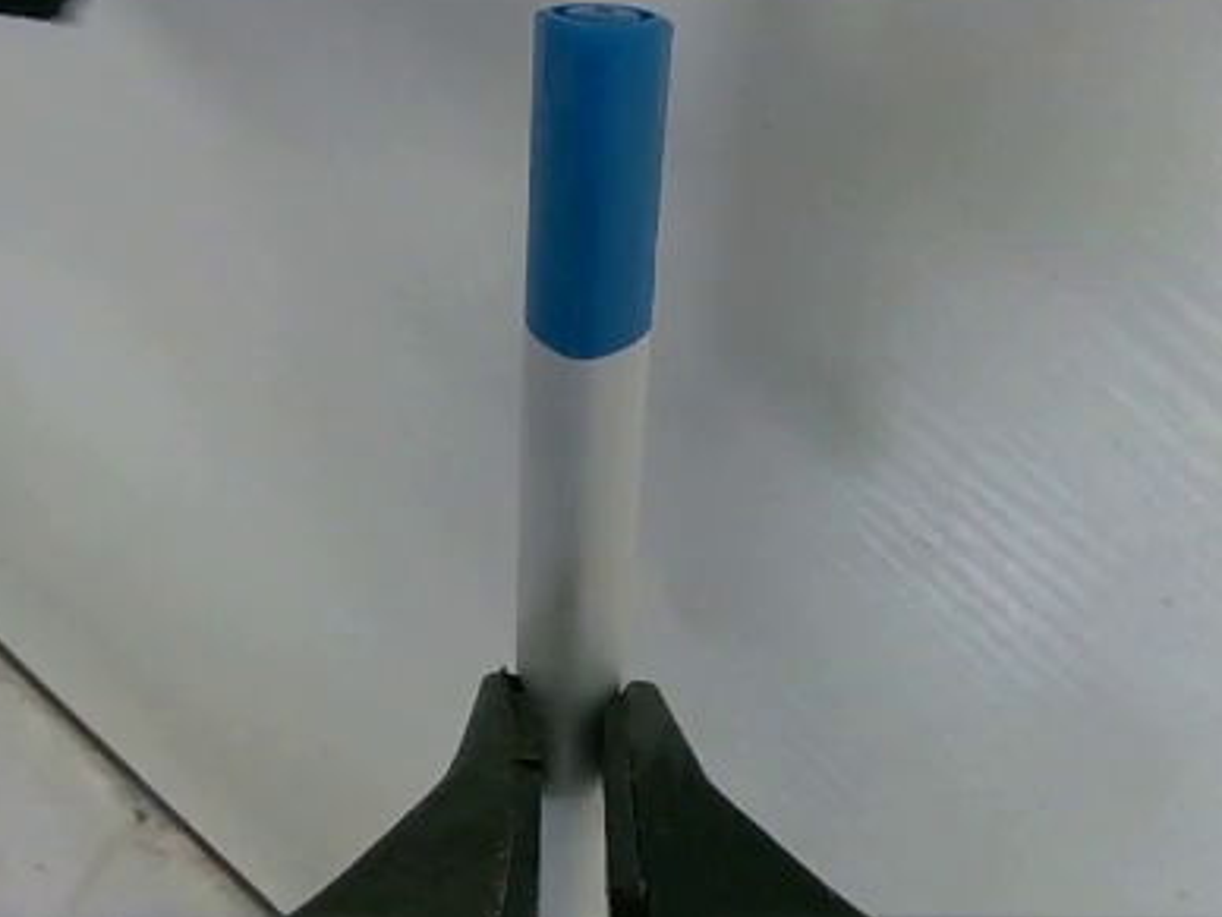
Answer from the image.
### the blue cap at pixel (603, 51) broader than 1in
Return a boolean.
false

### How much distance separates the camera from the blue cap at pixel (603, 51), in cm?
10.6

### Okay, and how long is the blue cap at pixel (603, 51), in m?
0.031

